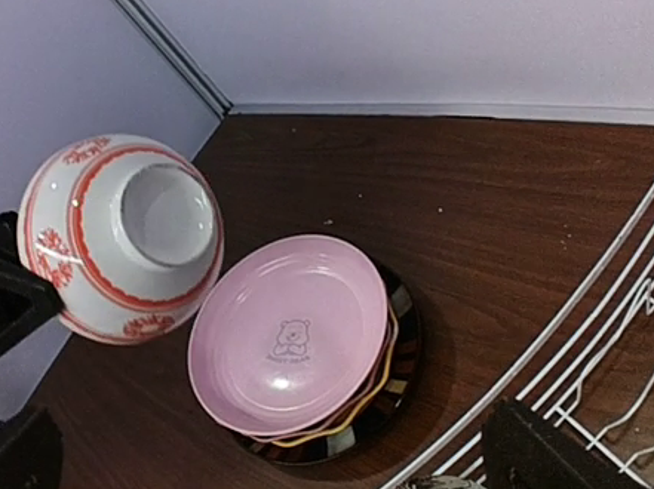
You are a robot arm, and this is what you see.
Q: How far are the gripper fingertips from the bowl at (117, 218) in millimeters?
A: 135 millimeters
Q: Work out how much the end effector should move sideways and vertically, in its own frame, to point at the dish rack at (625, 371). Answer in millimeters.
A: 271 millimeters to the right / 170 millimeters down
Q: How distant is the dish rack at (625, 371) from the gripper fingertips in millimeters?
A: 352 millimeters
